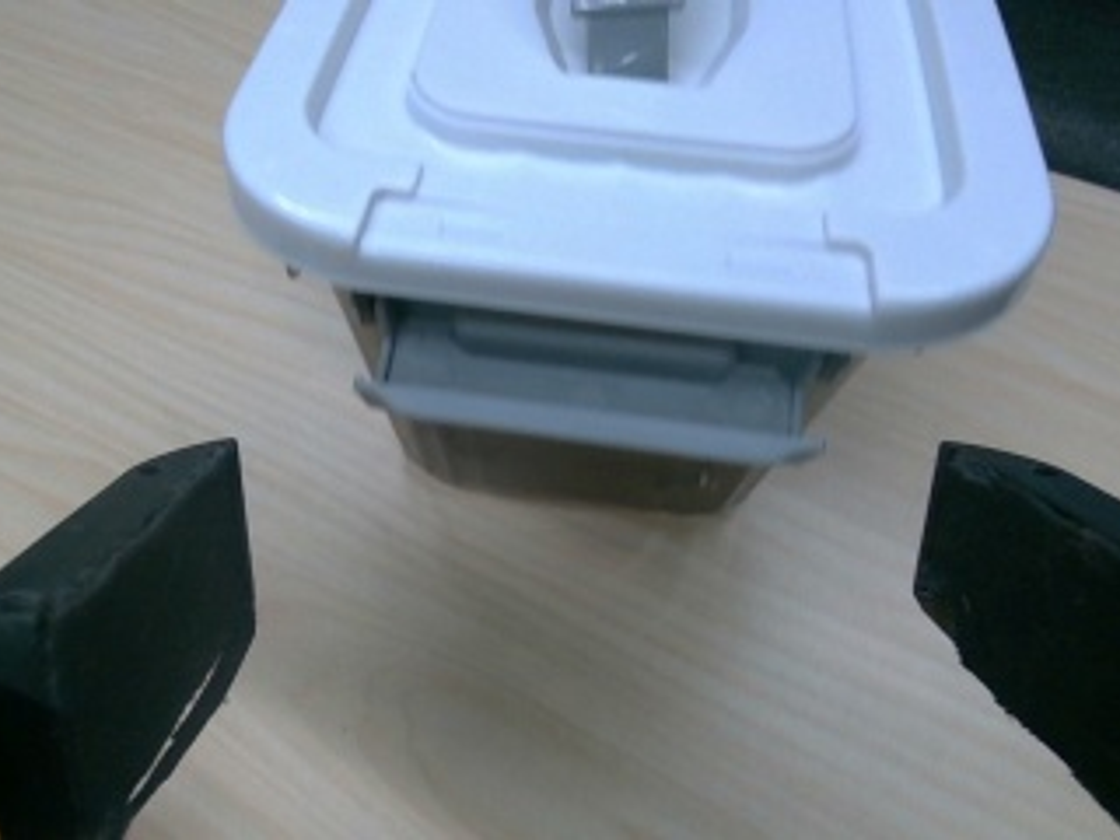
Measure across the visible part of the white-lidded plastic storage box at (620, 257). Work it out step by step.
True size ≈ 13.9 cm
Edges: (281, 257), (1041, 257)
Size in pixels = 1041 - 281 = 760 px
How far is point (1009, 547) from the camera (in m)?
0.078
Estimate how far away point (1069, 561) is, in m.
0.071
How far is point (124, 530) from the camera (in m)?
0.069
